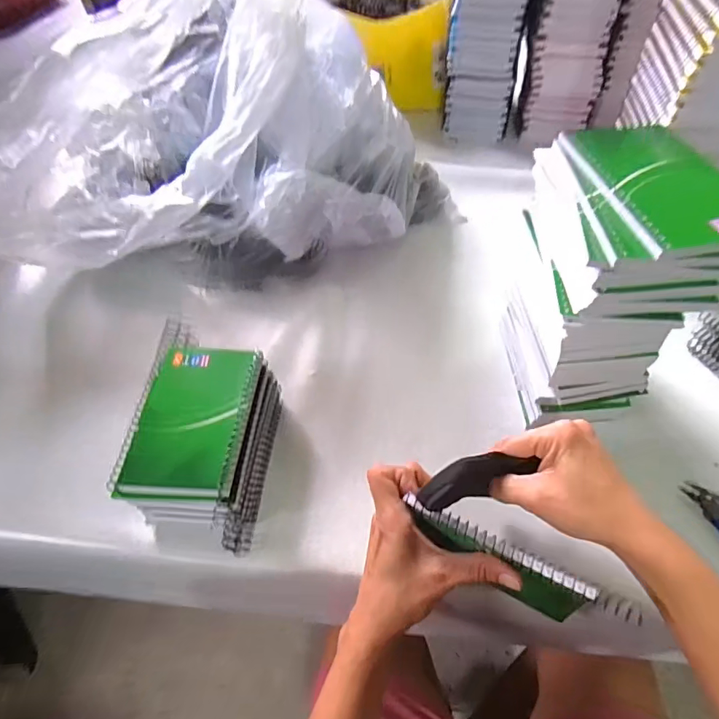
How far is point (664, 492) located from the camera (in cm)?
37.0

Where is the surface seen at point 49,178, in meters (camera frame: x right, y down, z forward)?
(-0.296, -0.169, 0.499)

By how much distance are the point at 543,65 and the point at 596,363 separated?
0.48m

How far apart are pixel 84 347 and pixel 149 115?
26.2 centimetres

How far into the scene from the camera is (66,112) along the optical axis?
49.4cm

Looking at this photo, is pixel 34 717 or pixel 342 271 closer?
pixel 342 271

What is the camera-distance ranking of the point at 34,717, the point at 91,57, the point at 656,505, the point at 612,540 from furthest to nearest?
the point at 34,717 > the point at 91,57 > the point at 656,505 > the point at 612,540

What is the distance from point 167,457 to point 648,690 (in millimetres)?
551

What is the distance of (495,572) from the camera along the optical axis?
28.2 cm

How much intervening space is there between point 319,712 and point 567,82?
74.7cm

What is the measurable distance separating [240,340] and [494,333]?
0.27m

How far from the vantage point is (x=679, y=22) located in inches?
16.79

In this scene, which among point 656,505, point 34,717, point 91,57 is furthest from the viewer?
point 34,717

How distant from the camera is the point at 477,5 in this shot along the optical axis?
63.0 cm

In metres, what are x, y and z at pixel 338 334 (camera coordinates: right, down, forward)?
(-0.020, -0.022, 0.511)

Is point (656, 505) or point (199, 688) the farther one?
point (199, 688)

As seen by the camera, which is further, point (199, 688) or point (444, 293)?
point (199, 688)

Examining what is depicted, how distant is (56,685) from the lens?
987mm

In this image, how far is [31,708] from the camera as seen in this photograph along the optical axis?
95.1cm

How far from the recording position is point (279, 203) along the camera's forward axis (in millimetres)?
530

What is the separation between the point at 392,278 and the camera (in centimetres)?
54.6

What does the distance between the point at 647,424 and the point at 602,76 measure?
48.8 centimetres

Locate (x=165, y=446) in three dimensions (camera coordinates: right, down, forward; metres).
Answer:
(-0.144, 0.068, 0.362)
